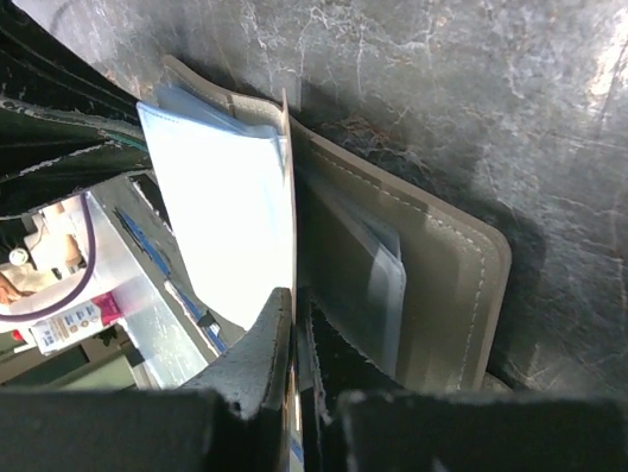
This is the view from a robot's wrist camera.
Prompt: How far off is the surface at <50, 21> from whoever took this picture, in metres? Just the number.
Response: 0.362

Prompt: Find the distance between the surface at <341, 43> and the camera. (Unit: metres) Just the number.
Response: 0.115

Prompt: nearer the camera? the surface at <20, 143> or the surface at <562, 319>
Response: surface at <562, 319>

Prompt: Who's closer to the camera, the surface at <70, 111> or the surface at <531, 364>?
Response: surface at <531, 364>

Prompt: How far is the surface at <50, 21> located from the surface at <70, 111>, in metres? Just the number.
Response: 0.256

